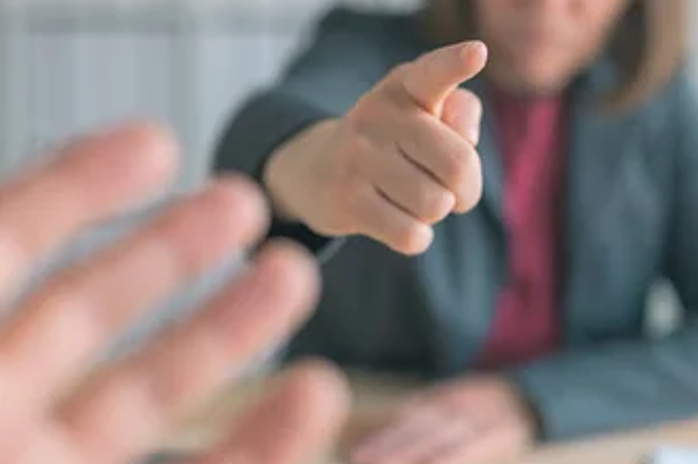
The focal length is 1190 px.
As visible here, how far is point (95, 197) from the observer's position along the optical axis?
0.34 m

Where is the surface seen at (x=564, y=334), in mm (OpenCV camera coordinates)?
(240, 114, 1319)

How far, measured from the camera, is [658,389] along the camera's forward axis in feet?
3.45

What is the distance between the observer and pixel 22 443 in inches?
13.5

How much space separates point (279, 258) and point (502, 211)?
87cm

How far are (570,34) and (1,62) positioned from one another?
1481 mm

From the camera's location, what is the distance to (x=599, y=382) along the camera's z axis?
1.02 metres

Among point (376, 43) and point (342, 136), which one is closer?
point (342, 136)

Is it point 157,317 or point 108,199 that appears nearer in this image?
point 108,199

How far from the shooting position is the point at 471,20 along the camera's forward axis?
4.19ft

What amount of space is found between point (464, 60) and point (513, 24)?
2.32ft

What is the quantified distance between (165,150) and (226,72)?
2.07m

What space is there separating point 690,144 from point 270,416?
106 cm

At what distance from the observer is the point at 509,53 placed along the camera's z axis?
4.03 feet

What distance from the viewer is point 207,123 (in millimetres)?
2375

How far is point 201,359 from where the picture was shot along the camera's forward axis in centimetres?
36

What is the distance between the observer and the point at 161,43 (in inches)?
93.2

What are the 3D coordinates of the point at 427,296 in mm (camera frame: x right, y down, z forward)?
(80, 66, 1217)

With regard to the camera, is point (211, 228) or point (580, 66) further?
point (580, 66)

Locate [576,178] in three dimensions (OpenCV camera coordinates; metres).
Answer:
(0.25, -0.06, 1.29)

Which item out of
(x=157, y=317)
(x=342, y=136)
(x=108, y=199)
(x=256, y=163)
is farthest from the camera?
(x=256, y=163)

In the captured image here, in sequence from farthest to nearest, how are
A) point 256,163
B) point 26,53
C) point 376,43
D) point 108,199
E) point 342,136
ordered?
point 26,53 > point 376,43 > point 256,163 > point 342,136 > point 108,199

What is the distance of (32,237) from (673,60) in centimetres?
113
